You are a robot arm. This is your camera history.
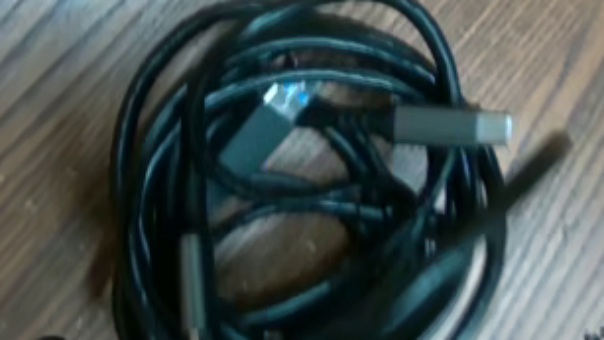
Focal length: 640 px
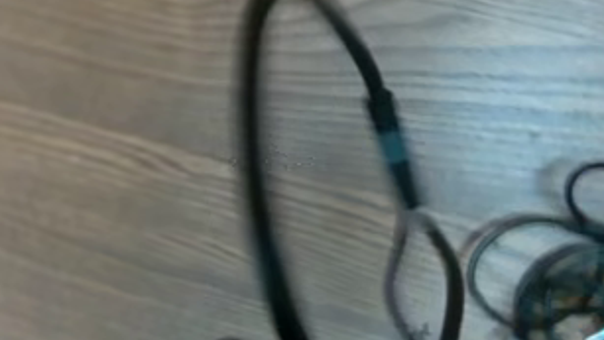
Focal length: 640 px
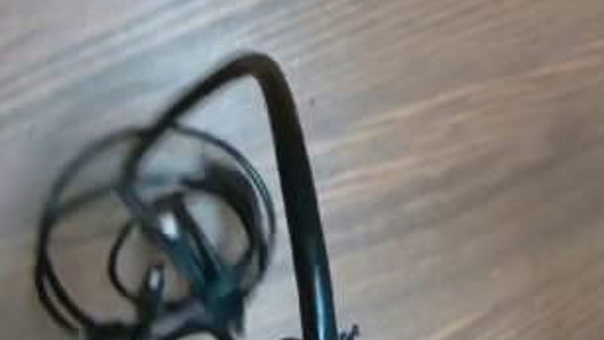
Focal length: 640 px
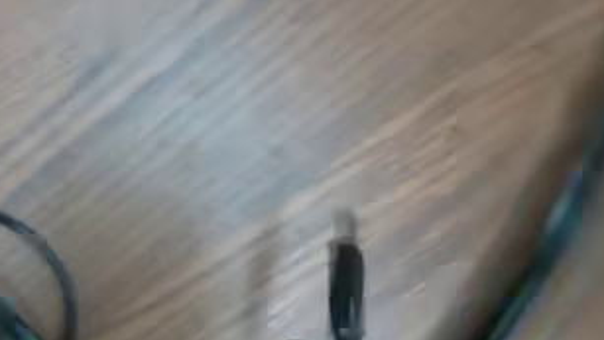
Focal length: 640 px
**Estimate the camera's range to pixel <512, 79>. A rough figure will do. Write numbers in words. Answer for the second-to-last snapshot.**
Forty-nine centimetres.

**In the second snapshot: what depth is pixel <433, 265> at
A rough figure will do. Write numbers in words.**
Thirty-nine centimetres.

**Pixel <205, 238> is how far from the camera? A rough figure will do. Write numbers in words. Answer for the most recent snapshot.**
Thirty-six centimetres.

